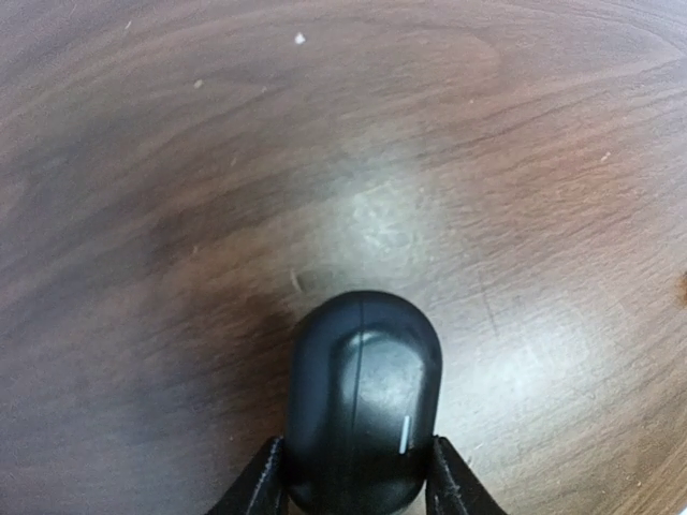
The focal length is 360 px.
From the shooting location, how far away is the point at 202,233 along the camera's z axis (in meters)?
0.101

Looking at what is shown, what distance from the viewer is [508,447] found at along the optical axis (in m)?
0.107

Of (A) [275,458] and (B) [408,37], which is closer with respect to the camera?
(A) [275,458]

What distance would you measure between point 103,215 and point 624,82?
0.760ft

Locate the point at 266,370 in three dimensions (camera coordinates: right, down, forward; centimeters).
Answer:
(-2.5, 3.0, 10.0)

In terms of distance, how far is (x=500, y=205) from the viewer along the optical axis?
4.45 inches

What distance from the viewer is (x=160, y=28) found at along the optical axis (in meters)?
0.104

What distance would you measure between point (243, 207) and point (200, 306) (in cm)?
3.2

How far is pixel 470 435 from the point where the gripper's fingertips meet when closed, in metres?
0.040

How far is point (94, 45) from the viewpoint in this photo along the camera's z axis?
3.93 inches

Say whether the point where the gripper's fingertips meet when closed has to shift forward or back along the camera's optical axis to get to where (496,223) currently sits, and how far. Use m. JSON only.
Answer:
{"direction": "forward", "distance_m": 0.019}

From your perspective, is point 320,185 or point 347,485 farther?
point 320,185

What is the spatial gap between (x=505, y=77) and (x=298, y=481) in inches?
5.92

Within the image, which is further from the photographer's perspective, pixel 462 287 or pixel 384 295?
pixel 462 287

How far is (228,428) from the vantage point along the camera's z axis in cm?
9.7

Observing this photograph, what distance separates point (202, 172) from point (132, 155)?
2.7cm

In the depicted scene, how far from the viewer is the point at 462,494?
6.1 cm

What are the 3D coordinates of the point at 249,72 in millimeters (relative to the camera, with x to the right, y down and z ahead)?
(-35, -66, 106)

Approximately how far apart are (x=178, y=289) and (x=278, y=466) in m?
0.058

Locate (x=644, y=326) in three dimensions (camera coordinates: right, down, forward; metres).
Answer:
(0.125, 0.025, 0.119)

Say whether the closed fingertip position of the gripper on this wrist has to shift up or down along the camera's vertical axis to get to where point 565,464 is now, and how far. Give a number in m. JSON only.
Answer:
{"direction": "down", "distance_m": 0.023}

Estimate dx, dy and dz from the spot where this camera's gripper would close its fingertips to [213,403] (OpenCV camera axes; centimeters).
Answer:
(-4.3, -1.3, 0.4)

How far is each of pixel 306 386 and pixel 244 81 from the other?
9.7cm

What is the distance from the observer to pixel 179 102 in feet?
0.337

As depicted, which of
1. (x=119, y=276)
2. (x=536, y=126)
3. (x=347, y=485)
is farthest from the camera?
(x=536, y=126)

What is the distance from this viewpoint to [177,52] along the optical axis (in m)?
0.104

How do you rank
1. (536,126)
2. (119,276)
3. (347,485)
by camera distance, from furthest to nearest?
(536,126) > (119,276) > (347,485)
